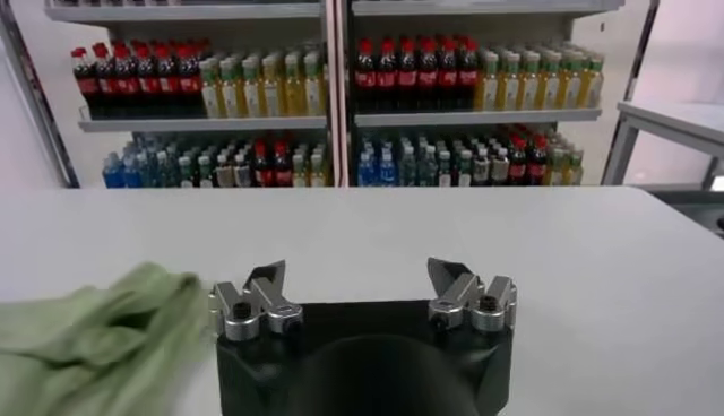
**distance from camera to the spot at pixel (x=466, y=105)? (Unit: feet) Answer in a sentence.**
Measured from the camera, the spot at pixel (x=466, y=105) is 4.4 ft away.

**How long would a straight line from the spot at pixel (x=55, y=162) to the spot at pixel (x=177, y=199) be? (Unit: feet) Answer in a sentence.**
Going straight from the spot at pixel (x=55, y=162) to the spot at pixel (x=177, y=199) covers 7.0 ft.

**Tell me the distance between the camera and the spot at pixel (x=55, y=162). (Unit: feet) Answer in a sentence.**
The spot at pixel (x=55, y=162) appears at a camera distance of 6.7 ft.

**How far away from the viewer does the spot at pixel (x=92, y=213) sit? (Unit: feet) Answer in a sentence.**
Looking through the camera, the spot at pixel (x=92, y=213) is about 1.6 ft away.

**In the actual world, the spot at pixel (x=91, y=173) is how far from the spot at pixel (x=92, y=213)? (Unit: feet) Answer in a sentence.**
The 3D distance between the spot at pixel (x=91, y=173) and the spot at pixel (x=92, y=213) comes to 6.5 ft.

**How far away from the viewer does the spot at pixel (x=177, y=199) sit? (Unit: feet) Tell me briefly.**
The depth of the spot at pixel (x=177, y=199) is 1.7 ft.

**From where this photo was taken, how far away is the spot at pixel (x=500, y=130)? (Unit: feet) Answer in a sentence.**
In camera coordinates, the spot at pixel (x=500, y=130) has a depth of 5.1 ft.

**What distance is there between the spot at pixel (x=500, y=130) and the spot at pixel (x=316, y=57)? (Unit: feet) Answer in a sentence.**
The segment joining the spot at pixel (x=500, y=130) and the spot at pixel (x=316, y=57) has a length of 2.6 ft.

